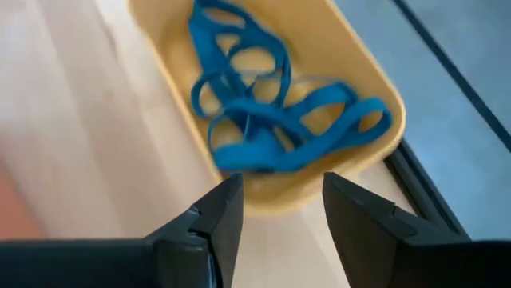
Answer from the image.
**Question:** How should the TCP move, along its own three axes, to reach the yellow basket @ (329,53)?
**Answer:** Right 5.3 cm; up 5.0 cm; forward 14.0 cm

